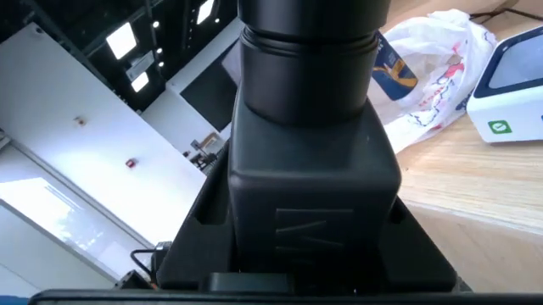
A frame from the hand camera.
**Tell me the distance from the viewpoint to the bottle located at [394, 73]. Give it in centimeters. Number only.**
48.4

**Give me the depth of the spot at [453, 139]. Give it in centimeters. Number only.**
36.7

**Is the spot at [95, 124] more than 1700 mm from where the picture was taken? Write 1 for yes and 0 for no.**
1

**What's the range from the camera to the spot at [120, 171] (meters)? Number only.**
3.420

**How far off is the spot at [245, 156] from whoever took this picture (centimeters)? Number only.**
6.1

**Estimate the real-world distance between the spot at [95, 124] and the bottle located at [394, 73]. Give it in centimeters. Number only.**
362.4

